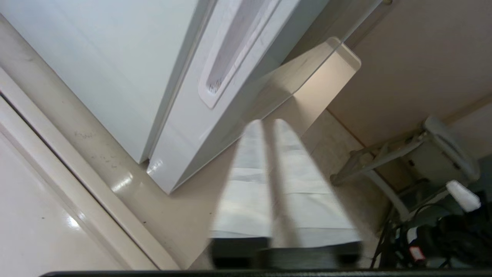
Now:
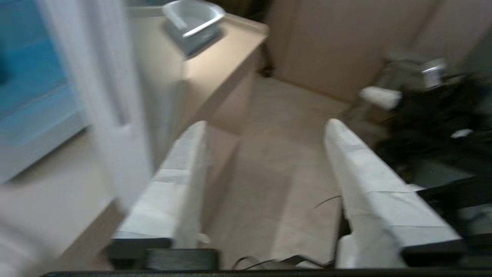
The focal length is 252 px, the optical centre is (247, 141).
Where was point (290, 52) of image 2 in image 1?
hidden
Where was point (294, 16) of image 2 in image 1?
[356, 44]
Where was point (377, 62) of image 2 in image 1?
[408, 122]
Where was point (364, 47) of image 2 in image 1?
[404, 103]
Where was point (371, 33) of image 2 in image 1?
[417, 95]
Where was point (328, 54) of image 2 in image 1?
[368, 93]
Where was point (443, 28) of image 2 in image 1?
[483, 122]
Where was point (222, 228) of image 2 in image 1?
hidden
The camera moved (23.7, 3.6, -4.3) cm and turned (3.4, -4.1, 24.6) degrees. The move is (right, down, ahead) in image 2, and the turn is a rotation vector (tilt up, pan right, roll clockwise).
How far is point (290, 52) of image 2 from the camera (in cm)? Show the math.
In image 1: hidden, so can't triangulate
Depth by eye ~ 217.3 cm
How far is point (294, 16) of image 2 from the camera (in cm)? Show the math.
In image 1: (356, 44)
Lens distortion: small
Without the rotation = (356, 44) rotated by (-3.4, 4.1, -24.6) degrees = (326, 18)
Parallax in x = 326 - 294 = 32 px
Pixels from centre = 326 - 247 = 79 px
Depth = (focal length * move right - pixels from centre * move ahead) / parallax = (252 * 23.7 - 79 * (-4.3)) / 32 = (5972.4 - (-339.7)) / 32 = 6312.1 / 32 = 197.3 cm
